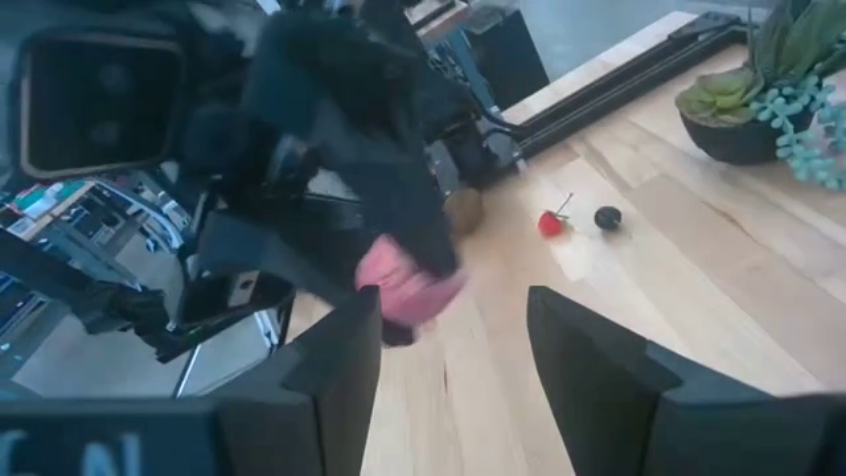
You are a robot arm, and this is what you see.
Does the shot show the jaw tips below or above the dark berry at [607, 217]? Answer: Below.
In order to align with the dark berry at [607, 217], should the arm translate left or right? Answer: Right.
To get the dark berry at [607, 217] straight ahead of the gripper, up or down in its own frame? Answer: Down.
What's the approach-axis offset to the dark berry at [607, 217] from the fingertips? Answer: Around 29.7 cm.
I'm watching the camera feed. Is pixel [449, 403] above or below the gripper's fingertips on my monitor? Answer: Below.
